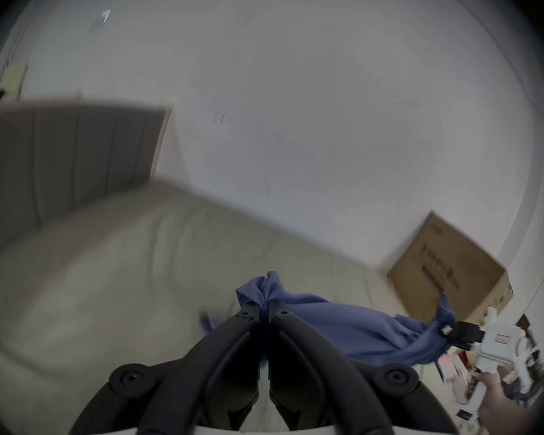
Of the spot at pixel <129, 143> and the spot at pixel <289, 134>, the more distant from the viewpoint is the spot at pixel <289, 134>.
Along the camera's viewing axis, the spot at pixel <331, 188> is 87.2 centimetres out.
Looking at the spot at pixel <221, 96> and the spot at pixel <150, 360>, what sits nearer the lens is the spot at pixel <150, 360>.
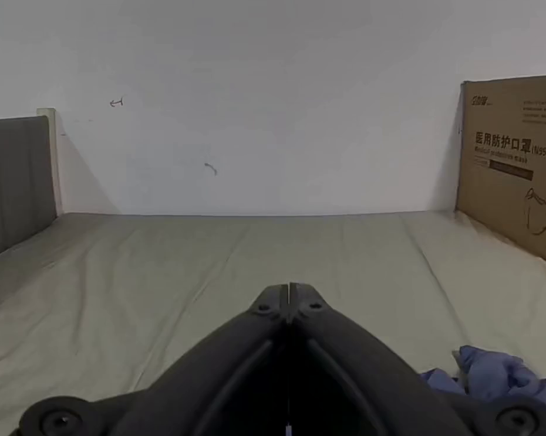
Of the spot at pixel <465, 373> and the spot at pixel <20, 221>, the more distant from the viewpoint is the spot at pixel <20, 221>.
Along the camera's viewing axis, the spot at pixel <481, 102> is 96.9 centimetres out.
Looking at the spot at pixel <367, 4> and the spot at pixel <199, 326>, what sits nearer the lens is the spot at pixel <199, 326>.
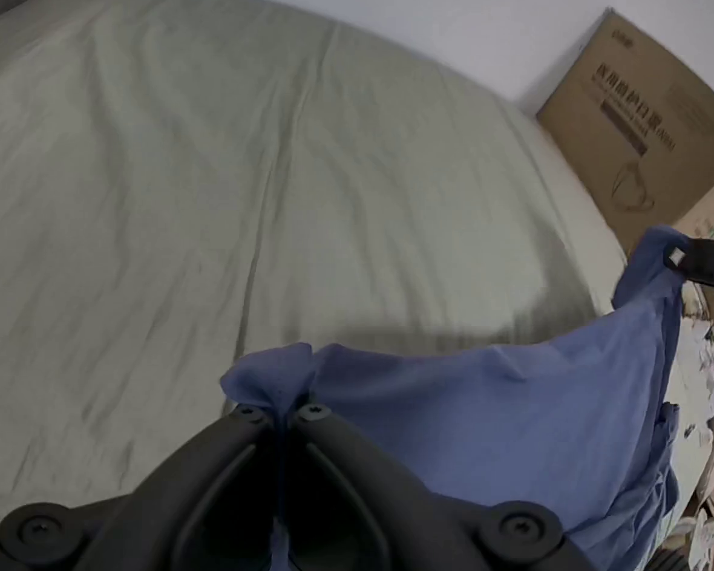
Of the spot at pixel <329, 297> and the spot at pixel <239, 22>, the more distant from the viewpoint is the spot at pixel <239, 22>.
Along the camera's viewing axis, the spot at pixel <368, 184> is 34.5 centimetres out.
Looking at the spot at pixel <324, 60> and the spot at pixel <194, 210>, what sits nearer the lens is the spot at pixel <194, 210>.
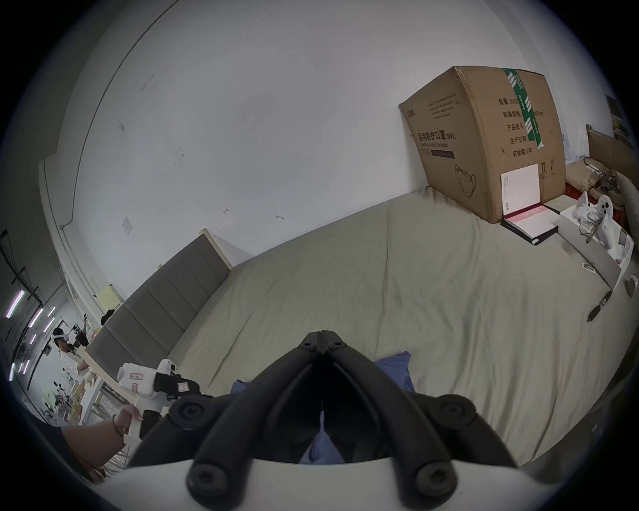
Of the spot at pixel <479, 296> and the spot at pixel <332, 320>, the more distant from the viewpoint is the spot at pixel <332, 320>.
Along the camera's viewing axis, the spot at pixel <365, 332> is 39.2 centimetres out.
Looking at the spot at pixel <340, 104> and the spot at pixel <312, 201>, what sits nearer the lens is the spot at pixel <340, 104>.
